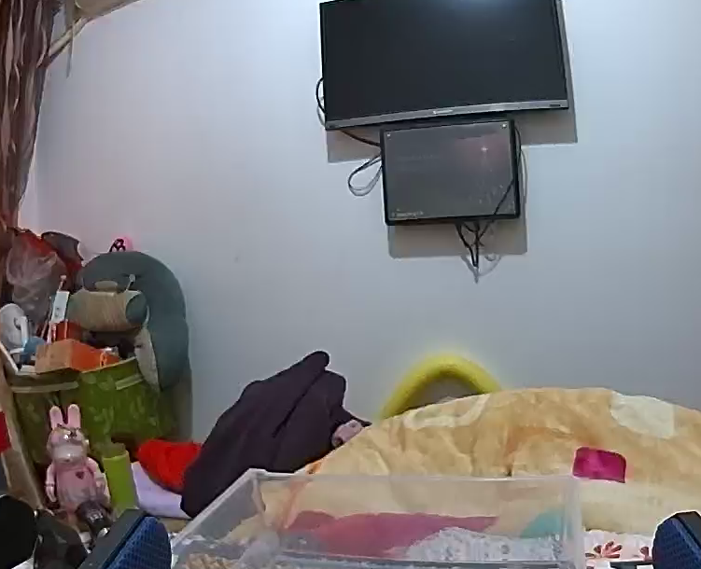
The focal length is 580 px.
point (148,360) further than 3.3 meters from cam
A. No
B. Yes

A. No

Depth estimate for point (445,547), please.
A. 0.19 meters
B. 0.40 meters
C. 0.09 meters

B. 0.40 meters

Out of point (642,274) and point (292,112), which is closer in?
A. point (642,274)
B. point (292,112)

A. point (642,274)

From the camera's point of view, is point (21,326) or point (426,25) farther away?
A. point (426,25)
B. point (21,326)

B. point (21,326)

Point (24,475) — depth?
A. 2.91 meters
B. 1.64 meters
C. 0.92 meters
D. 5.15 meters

B. 1.64 meters

